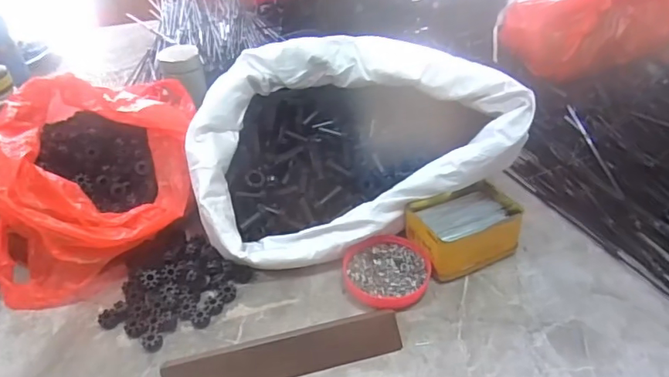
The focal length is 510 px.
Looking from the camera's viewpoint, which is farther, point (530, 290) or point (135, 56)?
point (135, 56)

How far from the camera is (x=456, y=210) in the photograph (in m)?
0.583

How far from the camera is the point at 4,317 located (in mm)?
540

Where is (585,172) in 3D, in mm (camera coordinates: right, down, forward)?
(329, -21, 664)

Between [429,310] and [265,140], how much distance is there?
1.043ft

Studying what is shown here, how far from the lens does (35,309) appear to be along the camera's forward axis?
534 millimetres

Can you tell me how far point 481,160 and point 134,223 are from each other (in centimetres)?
38.9

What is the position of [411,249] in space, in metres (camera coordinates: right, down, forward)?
(0.086, 0.068, 0.566)

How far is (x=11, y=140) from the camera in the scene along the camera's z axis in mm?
550

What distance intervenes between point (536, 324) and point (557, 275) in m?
0.074

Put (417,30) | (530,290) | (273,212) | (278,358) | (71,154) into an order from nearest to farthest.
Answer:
(278,358)
(530,290)
(273,212)
(71,154)
(417,30)

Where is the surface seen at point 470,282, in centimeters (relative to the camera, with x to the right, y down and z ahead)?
(14.6, 10.1, 54.6)

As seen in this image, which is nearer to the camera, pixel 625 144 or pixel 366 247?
pixel 366 247

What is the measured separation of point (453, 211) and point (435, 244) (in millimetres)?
71

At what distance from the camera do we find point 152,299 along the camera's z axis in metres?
0.529

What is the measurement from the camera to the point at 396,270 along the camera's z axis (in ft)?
1.804

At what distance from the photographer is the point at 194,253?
56.9 cm

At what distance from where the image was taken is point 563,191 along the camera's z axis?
65.1cm

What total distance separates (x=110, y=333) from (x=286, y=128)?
0.328 meters

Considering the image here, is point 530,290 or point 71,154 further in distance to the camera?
point 71,154

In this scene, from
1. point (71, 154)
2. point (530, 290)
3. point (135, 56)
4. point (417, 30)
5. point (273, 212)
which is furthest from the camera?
point (135, 56)

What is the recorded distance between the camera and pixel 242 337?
501 millimetres

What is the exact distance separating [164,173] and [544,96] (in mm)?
562
